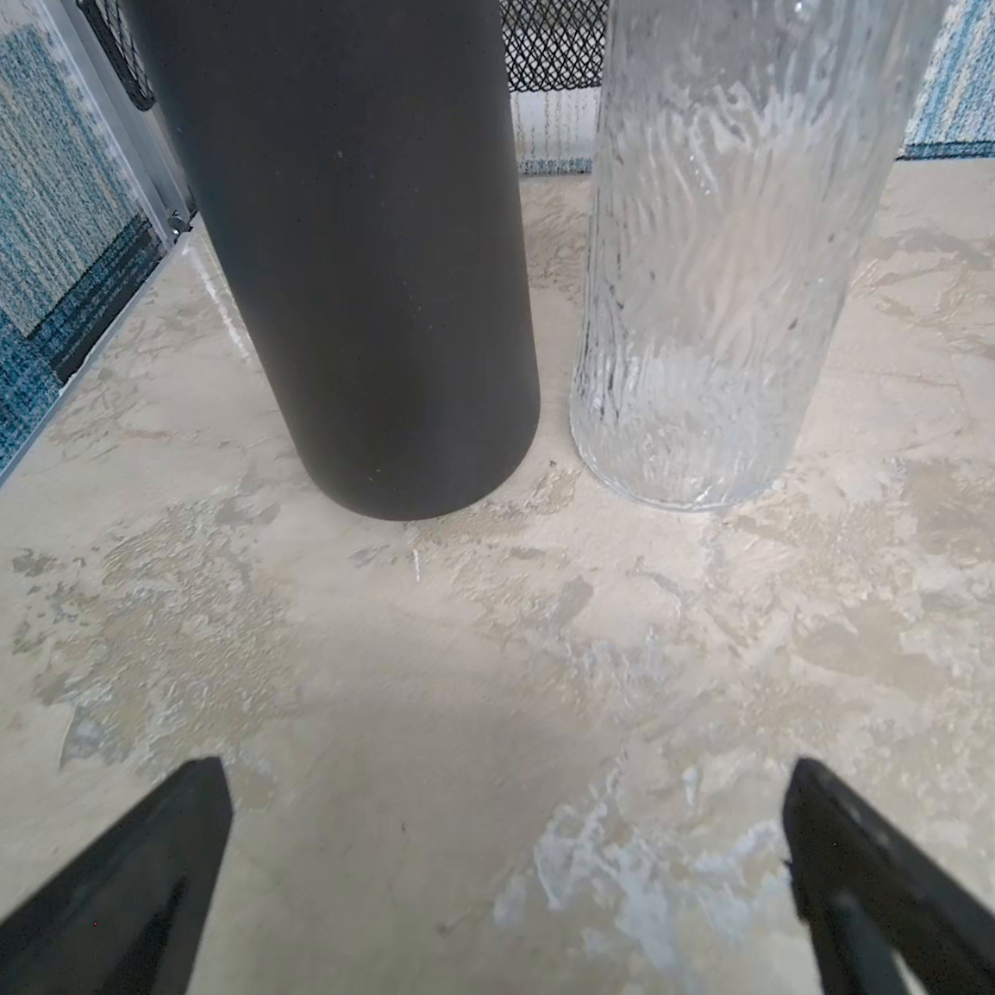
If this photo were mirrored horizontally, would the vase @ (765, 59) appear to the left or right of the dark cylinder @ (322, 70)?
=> left
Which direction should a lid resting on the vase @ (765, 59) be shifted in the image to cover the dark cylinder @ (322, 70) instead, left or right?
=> left
